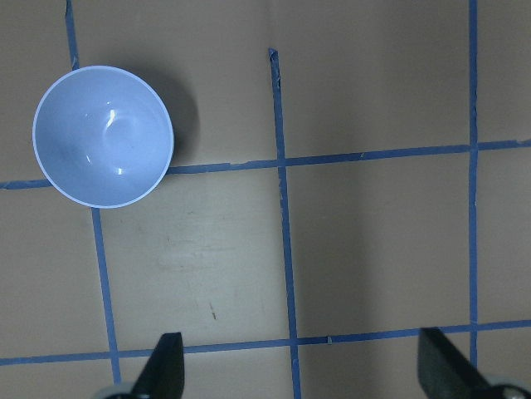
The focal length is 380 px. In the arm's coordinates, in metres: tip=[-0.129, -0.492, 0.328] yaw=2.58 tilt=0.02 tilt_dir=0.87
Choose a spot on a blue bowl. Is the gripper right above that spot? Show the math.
Blue bowl: pixel (104, 132)
Going straight down, the gripper lands at: (278, 213)
Error right in the image ≈ -0.211 m
Error up in the image ≈ 0.103 m
Image right, in the arm's axes = (cos(yaw), sin(yaw)) = (cos(2.58), sin(2.58)) = (-0.846, 0.533)
Image up, in the arm's axes = (-sin(yaw), cos(yaw)) = (-0.533, -0.846)
Move = error right × image right + error up × image up = -0.211 × (-0.846, 0.533) + 0.103 × (-0.533, -0.846) = (0.124, -0.200) m
New position = tip + move = (-0.129, -0.492) + (0.124, -0.200) = (-0.005, -0.692) m
Distance to move = √(0.124² + (-0.200)²) = 0.235 m
Lined up (within 0.02 m)? 0.235 ≥ 0.02, so no
